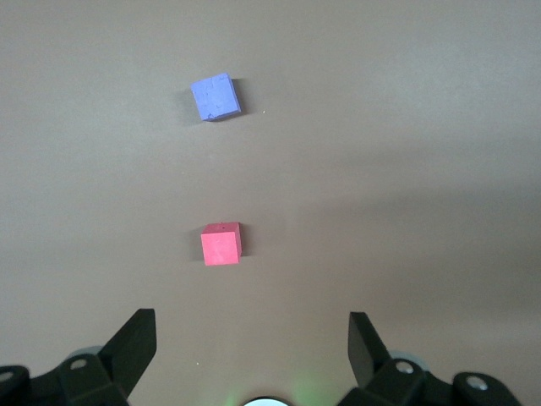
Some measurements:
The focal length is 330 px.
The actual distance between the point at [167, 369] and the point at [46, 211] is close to 16 inches.
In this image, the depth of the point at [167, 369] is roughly 27 inches.
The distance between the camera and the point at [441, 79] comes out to 22 inches.
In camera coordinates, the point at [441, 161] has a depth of 23 inches.
